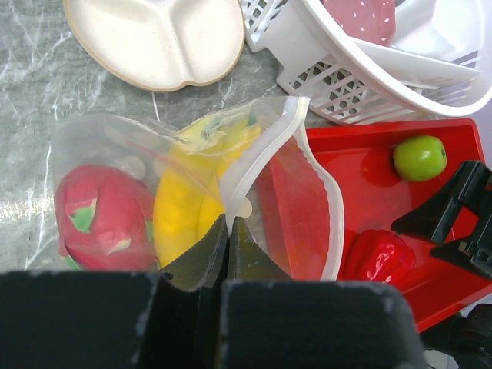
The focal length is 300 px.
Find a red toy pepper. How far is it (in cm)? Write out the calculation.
Position in the image: (378, 256)
Edges: (349, 253), (415, 259)
Size in pixels = sqrt((415 - 349)**2 + (259 - 253)**2) = 66 px
Real size ~ 9.1 cm
Depth = focal length * real size / size in pixels = 300 * 9.1 / 66 = 41.4 cm
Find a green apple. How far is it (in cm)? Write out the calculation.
Position in the image: (420, 157)
Edges: (414, 137), (425, 180)
Size in pixels = sqrt((425 - 414)**2 + (180 - 137)**2) = 44 px
Real size ~ 7.3 cm
Depth = focal length * real size / size in pixels = 300 * 7.3 / 44 = 49.8 cm
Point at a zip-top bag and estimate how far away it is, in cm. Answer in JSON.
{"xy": [116, 147], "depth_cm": 32.3}
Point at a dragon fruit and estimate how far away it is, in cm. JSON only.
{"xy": [104, 219], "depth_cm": 24.5}
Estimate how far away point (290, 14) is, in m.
0.330
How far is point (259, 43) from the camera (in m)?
0.403
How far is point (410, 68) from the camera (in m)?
0.350
